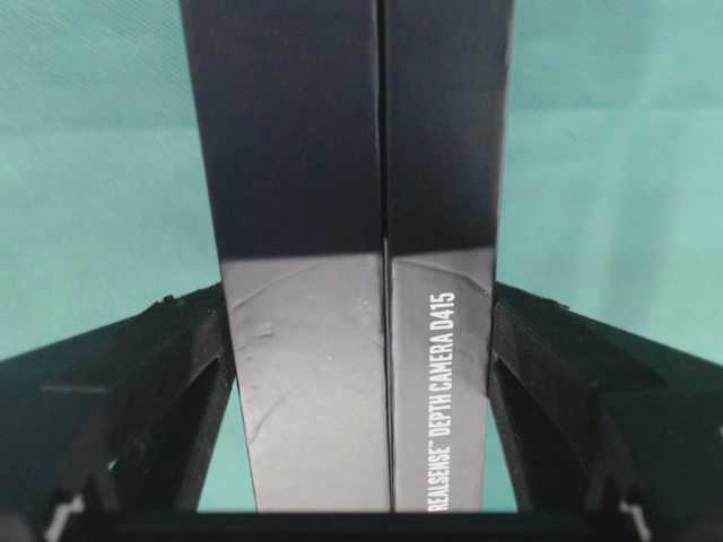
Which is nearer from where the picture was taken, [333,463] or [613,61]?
[333,463]

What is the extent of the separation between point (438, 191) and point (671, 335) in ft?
0.679

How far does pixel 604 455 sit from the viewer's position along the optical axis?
9.2 centimetres

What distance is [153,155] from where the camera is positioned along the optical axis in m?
0.235

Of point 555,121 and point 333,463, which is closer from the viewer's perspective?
point 333,463

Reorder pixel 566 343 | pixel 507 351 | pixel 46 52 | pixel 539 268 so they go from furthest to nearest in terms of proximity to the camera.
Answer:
pixel 539 268 > pixel 46 52 > pixel 507 351 > pixel 566 343

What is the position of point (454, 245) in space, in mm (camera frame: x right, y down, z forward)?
(19, -4, 133)

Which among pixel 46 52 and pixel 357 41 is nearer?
pixel 357 41

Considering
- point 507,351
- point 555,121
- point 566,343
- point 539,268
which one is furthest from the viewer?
point 539,268

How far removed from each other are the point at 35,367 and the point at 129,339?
0.017 metres

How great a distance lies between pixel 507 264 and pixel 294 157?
6.37 inches

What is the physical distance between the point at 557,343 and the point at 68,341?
7.8 centimetres

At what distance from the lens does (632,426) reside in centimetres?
8.8

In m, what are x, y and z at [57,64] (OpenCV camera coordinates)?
(-0.089, -0.061, 0.217)

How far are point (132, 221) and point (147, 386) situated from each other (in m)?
0.147

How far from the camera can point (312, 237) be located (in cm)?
13.1

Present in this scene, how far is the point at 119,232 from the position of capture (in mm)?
249

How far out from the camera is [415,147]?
0.124 m

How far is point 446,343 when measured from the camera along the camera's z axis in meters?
0.143

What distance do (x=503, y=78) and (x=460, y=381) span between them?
0.201 feet

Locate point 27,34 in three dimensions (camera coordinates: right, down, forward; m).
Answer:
(-0.095, -0.068, 0.211)

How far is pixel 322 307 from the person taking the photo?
138mm

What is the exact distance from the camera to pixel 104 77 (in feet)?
0.723
